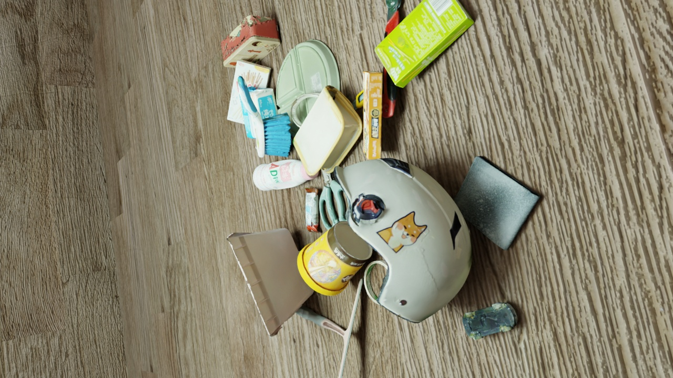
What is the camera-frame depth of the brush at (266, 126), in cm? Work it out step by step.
Opposite edges: (239, 76), (262, 156)
Real span across the line of sight ~ 17.9 cm
Span in pixels = sqrt((262 - 239)**2 + (156 - 76)**2) = 83 px
Focal length ~ 480 px
Distance = focal length * real span / span in pixels = 480 * 17.9 / 83 = 103.5 cm
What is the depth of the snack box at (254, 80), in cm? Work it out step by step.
Opposite edges: (253, 62), (240, 123)
Real span across the line of sight ~ 16.0 cm
Span in pixels = sqrt((253 - 240)**2 + (123 - 62)**2) = 62 px
Distance = focal length * real span / span in pixels = 480 * 16.0 / 62 = 123.9 cm
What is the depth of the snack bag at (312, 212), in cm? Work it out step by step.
Opposite edges: (311, 187), (312, 231)
Real span across the line of sight ~ 10.1 cm
Span in pixels = sqrt((312 - 311)**2 + (231 - 187)**2) = 44 px
Distance = focal length * real span / span in pixels = 480 * 10.1 / 44 = 110.2 cm
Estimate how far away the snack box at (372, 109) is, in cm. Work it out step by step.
Opposite edges: (372, 72), (372, 159)
Real span across the line of sight ~ 15.9 cm
Span in pixels = 159 - 72 = 87 px
Distance = focal length * real span / span in pixels = 480 * 15.9 / 87 = 87.7 cm
